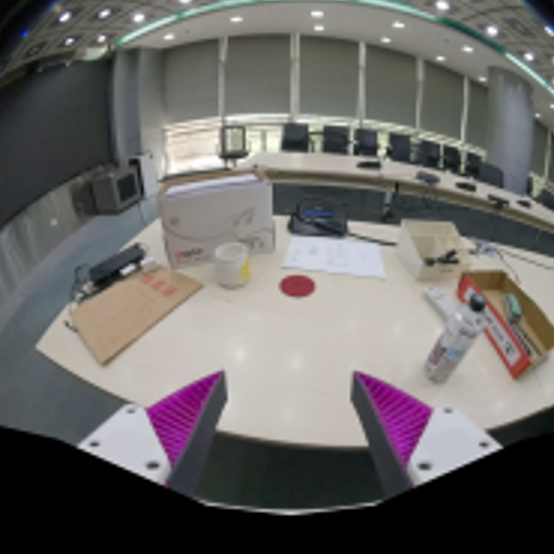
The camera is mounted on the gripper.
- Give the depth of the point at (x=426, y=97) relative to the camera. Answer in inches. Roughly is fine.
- 157 in
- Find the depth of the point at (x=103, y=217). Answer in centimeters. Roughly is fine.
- 361 cm
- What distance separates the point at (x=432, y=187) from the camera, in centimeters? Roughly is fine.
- 170 cm
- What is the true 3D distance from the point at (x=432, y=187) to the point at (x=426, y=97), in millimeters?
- 4489 mm
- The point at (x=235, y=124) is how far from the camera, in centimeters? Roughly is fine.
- 463 cm
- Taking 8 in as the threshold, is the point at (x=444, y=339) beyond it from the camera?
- yes
